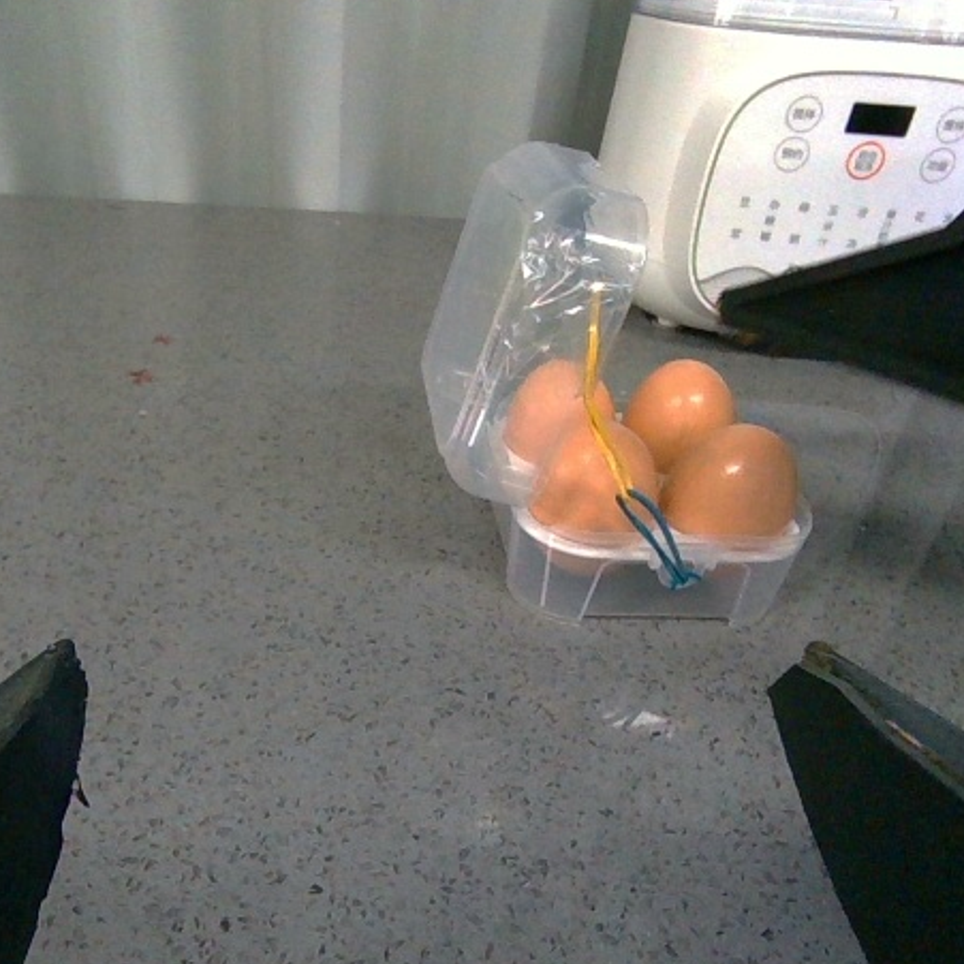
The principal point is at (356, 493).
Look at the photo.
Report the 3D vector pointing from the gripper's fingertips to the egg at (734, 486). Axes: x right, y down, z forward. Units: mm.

(106, -24, 157)

